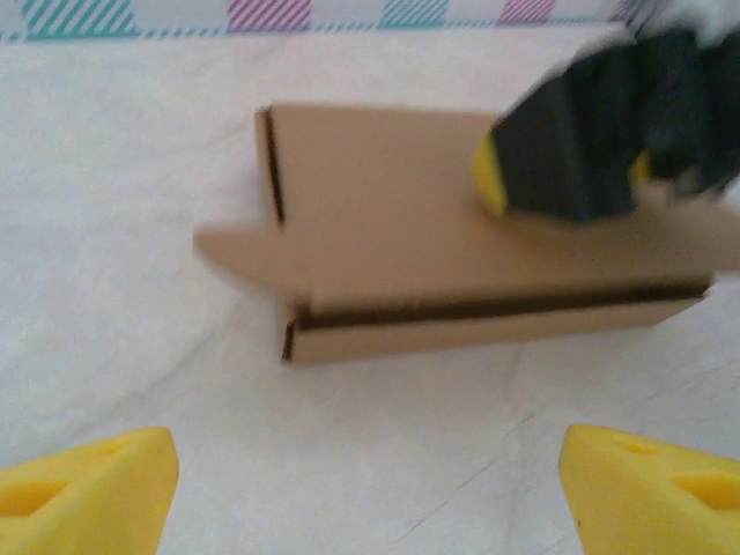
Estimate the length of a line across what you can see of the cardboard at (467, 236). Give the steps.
True size ~ 15.5 cm
Endpoints: (467, 113), (467, 343)
Size in the image = 343 - 113 = 230 px
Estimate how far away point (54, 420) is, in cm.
22.4
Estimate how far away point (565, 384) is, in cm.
29.2
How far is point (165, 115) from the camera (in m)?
0.360
